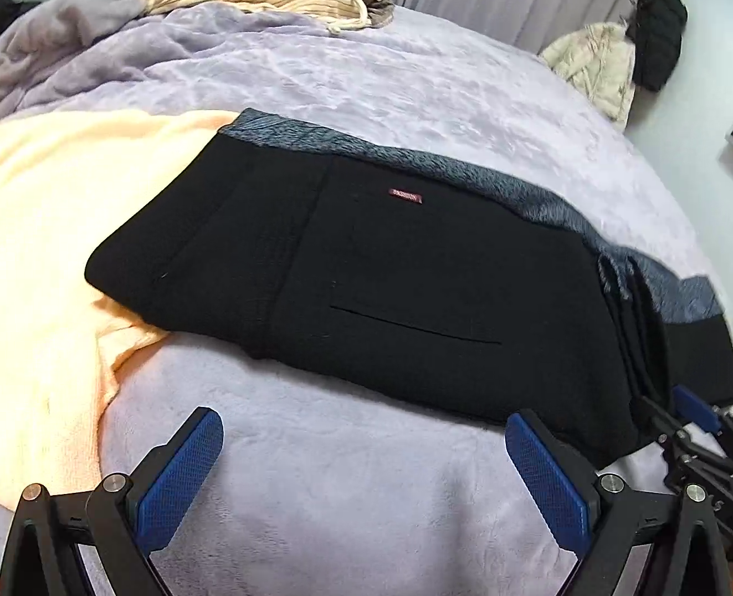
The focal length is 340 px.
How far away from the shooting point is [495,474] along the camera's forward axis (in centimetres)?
14.3

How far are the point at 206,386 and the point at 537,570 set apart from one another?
18.7 cm

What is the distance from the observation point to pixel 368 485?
0.129m

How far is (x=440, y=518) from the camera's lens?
126mm

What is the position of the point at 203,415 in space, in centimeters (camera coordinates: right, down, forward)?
(-5.5, 3.9, 10.1)

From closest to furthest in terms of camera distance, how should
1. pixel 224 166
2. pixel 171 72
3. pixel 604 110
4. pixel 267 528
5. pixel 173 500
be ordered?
pixel 173 500
pixel 267 528
pixel 224 166
pixel 171 72
pixel 604 110

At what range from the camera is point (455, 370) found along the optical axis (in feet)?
0.525

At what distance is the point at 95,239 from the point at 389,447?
0.206 m

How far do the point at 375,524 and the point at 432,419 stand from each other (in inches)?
2.24

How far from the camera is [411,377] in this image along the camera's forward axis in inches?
5.98

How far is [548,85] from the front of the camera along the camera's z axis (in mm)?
794

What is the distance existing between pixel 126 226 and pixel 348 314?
0.450ft

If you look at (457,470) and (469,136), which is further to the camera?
(469,136)

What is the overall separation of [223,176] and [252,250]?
0.070 metres

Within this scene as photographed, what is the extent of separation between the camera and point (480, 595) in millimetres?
105

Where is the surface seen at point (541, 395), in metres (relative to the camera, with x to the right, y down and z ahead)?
(0.094, 0.051, 0.161)

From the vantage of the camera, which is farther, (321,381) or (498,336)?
(498,336)

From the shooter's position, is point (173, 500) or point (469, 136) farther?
point (469, 136)

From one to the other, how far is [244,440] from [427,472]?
3.21 inches

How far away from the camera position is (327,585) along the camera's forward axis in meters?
0.099

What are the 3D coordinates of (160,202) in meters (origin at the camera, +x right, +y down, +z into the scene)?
(-0.125, -0.060, 0.176)

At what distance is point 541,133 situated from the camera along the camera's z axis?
430 millimetres

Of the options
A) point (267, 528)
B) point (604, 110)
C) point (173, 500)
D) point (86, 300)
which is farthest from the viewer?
point (604, 110)
